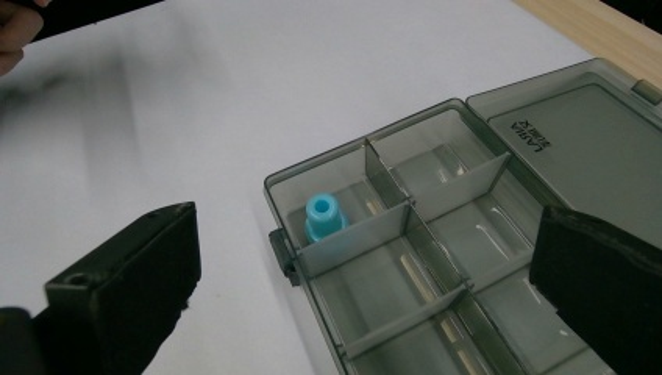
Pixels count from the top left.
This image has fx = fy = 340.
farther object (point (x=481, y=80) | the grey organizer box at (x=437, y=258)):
point (x=481, y=80)
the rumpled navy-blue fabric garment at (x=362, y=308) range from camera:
not visible
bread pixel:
can't see any bread
